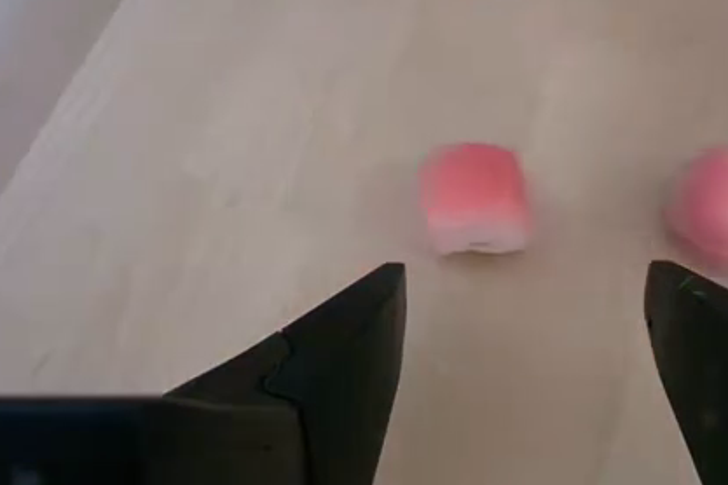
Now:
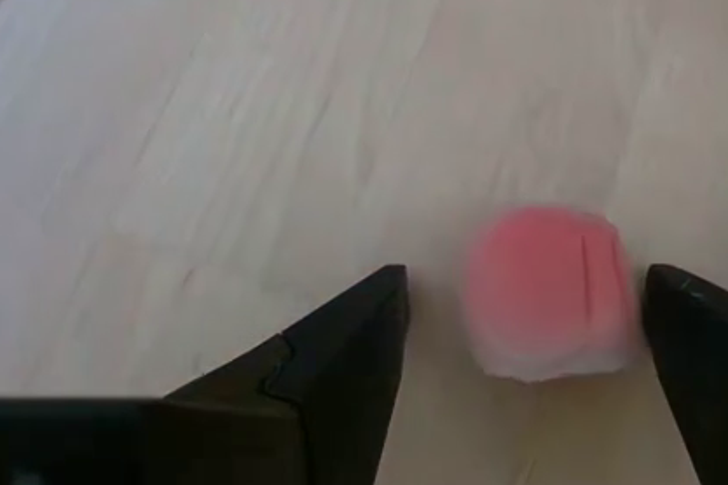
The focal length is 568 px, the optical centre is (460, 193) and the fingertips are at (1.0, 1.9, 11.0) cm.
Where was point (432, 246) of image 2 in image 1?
[398, 181]
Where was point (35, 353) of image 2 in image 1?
[126, 253]
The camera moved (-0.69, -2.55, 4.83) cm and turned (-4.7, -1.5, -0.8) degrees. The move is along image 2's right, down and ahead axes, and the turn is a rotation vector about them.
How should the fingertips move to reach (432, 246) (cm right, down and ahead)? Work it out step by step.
Same point in image 1: (398, 181)
Lens distortion: small
With the camera's turn undone = (398, 181) rotated by (4.7, 1.5, 0.8) degrees = (413, 134)
Shift in y = 134 - 246 = -112 px
Pixels from centre = 134 - 193 = -59 px
Depth = (focal length · move down - pixels from centre · move ahead) / shift = (568 · (-2.55) - (-59) · 4.83) / (-112) = (-1448.4 - (-284.97)) / (-112) = -1163.43 / (-112) = 10.4 cm
Right of the camera = (x - centre x) · depth / focal length = (432 - 460) · 10.4 / 568 = -0.5 cm
Down from the camera = (y - centre y) · depth / focal length = (246 - 193) · 10.4 / 568 = 1.0 cm
Offset = (right, down, depth) - fingertips = (-0.5, 1.0, 10.4) - (1.0, 1.9, 11.0) = (-1.5, -0.9, -0.6) cm
Between the fingers? maybe
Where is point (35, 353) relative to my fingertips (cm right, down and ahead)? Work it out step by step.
Same point in image 1: (126, 253)
Lens distortion: small
With the camera's turn undone = (126, 253) rotated by (4.7, 1.5, 0.8) degrees = (147, 201)
Shift in y = 201 - 353 = -152 px
Pixels from centre = 201 - 193 = 8 px
Depth = (focal length · move down - pixels from centre · move ahead) / shift = (568 · (-2.55) - 8 · 4.83) / (-152) = (-1448.4 - 38.64) / (-152) = -1487.04 / (-152) = 9.8 cm
Right of the camera = (x - centre x) · depth / focal length = (35 - 460) · 9.8 / 568 = -7.3 cm
Down from the camera = (y - centre y) · depth / focal length = (353 - 193) · 9.8 / 568 = 2.8 cm
Offset = (right, down, depth) - fingertips = (-7.3, 2.8, 9.8) - (1.0, 1.9, 11.0) = (-8.3, 0.9, -1.2) cm
Between the fingers? no
